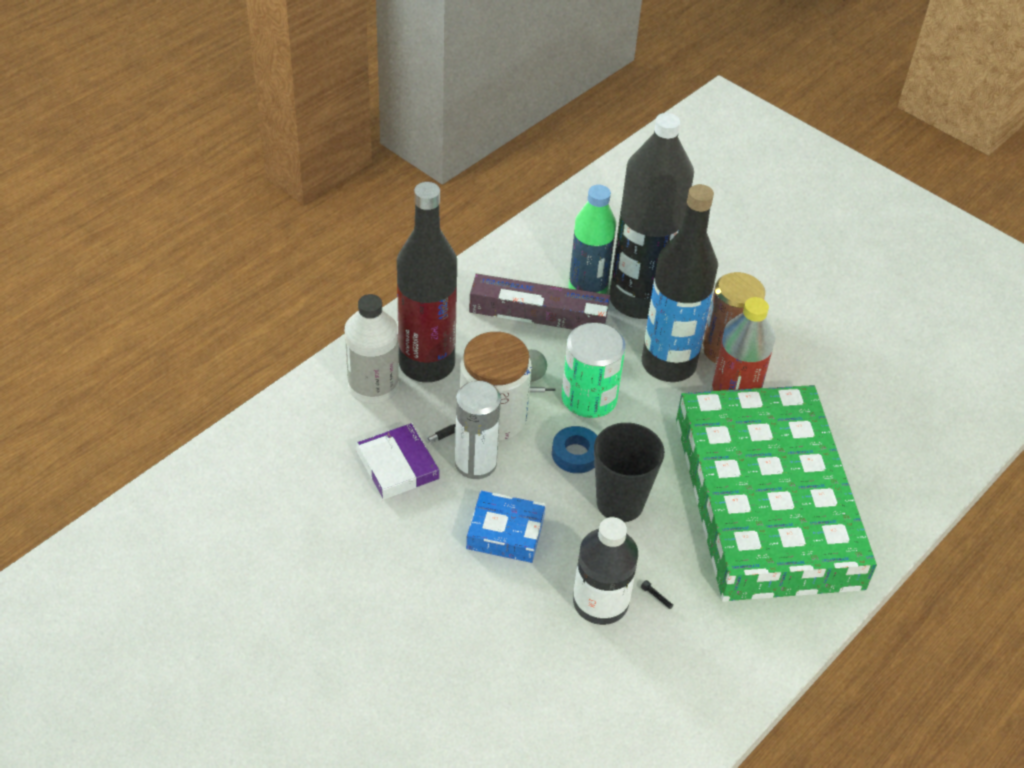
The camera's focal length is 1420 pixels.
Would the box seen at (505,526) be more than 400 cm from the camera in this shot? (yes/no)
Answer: No.
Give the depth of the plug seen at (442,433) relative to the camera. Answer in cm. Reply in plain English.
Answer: The camera sees the plug seen at (442,433) at a depth of 182 cm.
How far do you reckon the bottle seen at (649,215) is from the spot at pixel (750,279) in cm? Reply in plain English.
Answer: The actual distance between the bottle seen at (649,215) and the spot at pixel (750,279) is close to 16 cm.
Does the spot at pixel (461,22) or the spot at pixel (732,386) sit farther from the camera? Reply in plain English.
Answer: Of the spot at pixel (461,22) and the spot at pixel (732,386), the one sitting further away is the spot at pixel (461,22).
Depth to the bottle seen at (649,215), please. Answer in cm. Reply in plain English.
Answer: The bottle seen at (649,215) lies at roughly 184 cm from the camera.
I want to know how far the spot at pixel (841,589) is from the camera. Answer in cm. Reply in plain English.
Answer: In camera coordinates, the spot at pixel (841,589) has a depth of 169 cm.
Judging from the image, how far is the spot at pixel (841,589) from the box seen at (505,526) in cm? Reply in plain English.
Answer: As the crow flies, the spot at pixel (841,589) to the box seen at (505,526) is 41 cm.
